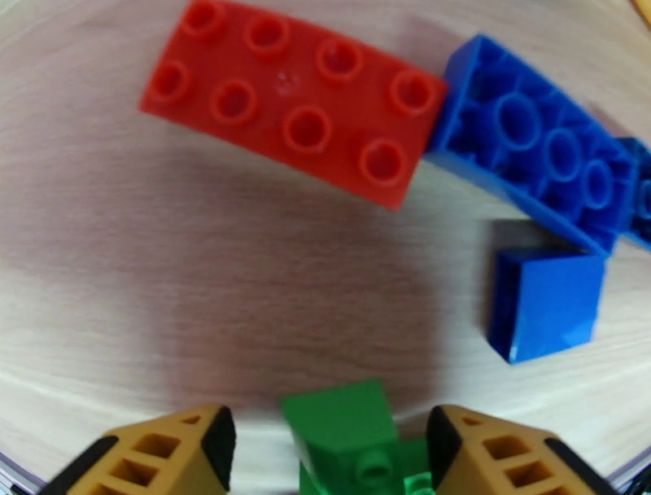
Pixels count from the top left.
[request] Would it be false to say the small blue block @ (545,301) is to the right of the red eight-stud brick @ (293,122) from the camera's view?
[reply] no
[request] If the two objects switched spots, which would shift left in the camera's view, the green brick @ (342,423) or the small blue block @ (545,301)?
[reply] the small blue block
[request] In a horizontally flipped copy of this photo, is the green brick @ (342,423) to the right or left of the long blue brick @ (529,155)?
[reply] right
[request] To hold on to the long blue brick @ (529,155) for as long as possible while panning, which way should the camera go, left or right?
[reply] right
